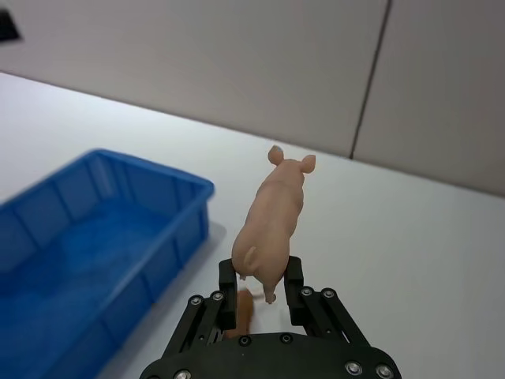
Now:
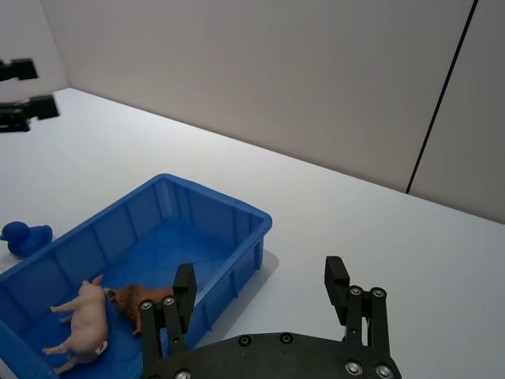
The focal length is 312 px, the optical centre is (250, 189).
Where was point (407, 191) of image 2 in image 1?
[351, 156]
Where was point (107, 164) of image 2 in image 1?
[37, 148]
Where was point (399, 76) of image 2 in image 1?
[335, 40]
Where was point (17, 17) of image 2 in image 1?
out of view
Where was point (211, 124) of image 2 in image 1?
[153, 103]
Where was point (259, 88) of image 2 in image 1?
[200, 60]
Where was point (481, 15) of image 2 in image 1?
out of view
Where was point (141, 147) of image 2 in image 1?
[76, 129]
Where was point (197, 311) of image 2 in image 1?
[136, 282]
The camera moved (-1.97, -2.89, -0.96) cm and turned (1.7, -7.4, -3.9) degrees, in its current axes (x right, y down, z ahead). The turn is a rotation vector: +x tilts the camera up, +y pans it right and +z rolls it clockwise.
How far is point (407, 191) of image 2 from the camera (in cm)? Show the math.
Same point in image 1: (351, 156)
Lens distortion: small
With the camera's turn undone = (351, 156) rotated by (-1.7, 7.4, 3.9) degrees = (399, 173)
Disparity in y = 173 - 191 = -18 px
Pixels from centre = 173 - 189 = -16 px
Depth = (focal length × move down - pixels from centre × move ahead) / disparity = (312 × (-2.89) - (-16) × (-0.96)) / (-18) = (-901.68 - 15.36) / (-18) = -917.04 / (-18) = 50.9 cm
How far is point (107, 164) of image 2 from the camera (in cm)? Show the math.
Same point in image 1: (37, 148)
Lens distortion: small
With the camera's turn undone = (37, 148) rotated by (-1.7, 7.4, 3.9) degrees = (95, 148)
Disparity in y = 148 - 164 = -16 px
Pixels from centre = 148 - 189 = -41 px
Depth = (focal length × move down - pixels from centre × move ahead) / disparity = (312 × (-2.89) - (-41) × (-0.96)) / (-16) = (-901.68 - 39.36) / (-16) = -941.04 / (-16) = 58.8 cm
